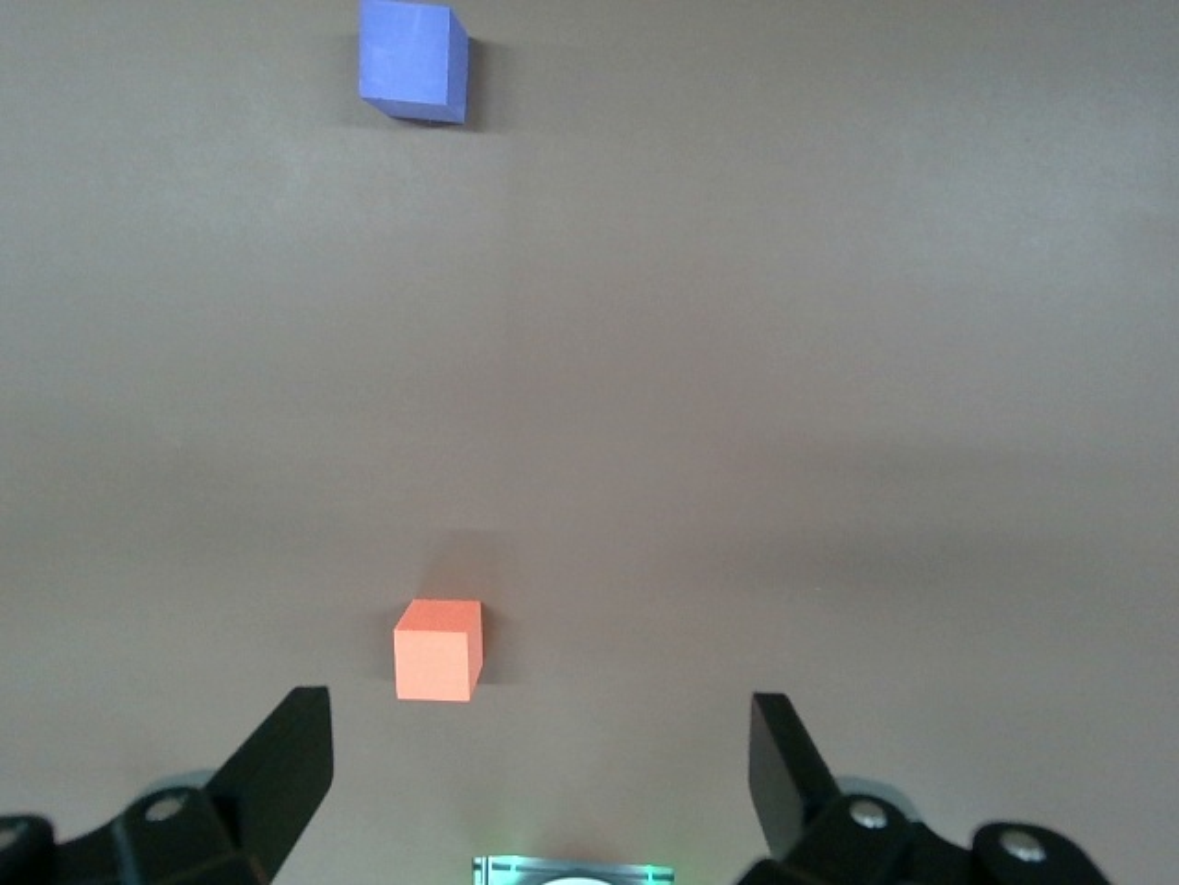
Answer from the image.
Input: I need to know whether the orange block near (437, 648) is too wide for fingers that open to 50 millimeters. Is it?
Output: yes
Input: Toward which side of the image, left or right, must the purple block near (408, 59) move to be horizontally centred?
Output: right
Input: Image-space vertical direction needed to move the orange block near (437, 648) onto the purple block near (408, 59): up or down?
Output: up
